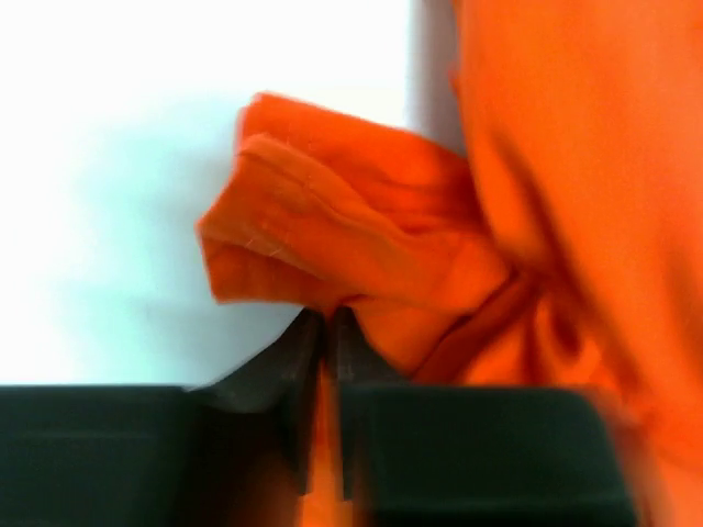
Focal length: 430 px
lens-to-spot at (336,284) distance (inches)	5.3
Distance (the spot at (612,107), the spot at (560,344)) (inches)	2.8
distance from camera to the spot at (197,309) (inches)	5.7
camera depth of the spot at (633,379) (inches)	5.4
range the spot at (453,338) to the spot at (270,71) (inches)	3.8
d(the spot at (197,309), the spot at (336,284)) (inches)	1.9
